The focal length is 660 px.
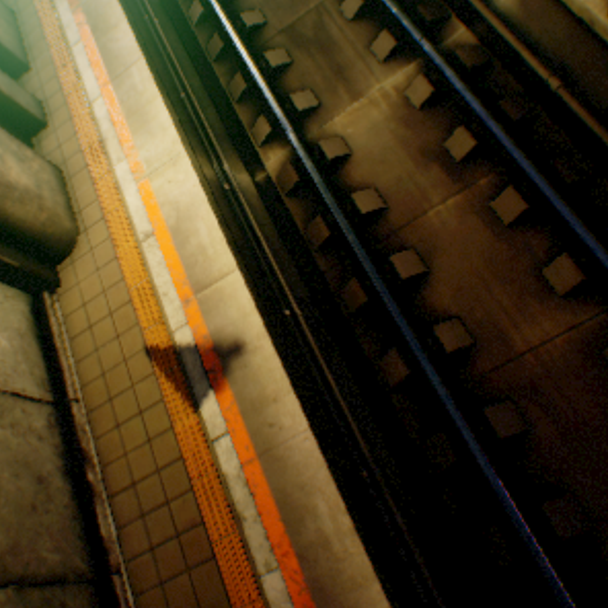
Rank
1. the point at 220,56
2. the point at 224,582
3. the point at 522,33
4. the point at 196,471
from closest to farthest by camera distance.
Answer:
the point at 224,582, the point at 196,471, the point at 522,33, the point at 220,56

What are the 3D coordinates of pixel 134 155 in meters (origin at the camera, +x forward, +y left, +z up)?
(8.73, 2.37, 2.08)

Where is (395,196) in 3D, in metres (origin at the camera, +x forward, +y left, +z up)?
(8.49, -1.10, 1.39)

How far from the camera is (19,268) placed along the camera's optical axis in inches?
309

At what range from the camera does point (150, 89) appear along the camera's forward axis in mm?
8981

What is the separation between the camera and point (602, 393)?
708 centimetres

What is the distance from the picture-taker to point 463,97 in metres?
8.13

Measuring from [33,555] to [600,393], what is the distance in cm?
572

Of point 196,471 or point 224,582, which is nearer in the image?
point 224,582

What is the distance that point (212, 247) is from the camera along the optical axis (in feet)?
25.6

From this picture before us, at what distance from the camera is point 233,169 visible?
929 cm

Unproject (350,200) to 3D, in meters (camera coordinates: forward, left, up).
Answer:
(8.59, -0.55, 1.37)

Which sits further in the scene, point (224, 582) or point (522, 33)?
point (522, 33)

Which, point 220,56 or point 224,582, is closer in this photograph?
point 224,582

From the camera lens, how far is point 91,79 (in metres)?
9.53

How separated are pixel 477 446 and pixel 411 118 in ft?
13.8

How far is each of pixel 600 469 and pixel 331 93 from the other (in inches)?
223

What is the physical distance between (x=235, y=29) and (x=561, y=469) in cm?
764

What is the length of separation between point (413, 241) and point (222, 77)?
4329mm

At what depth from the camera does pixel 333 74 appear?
30.8 feet

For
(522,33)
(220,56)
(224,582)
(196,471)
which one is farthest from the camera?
(220,56)

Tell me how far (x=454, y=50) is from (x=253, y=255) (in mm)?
3798

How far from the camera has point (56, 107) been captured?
31.7 ft
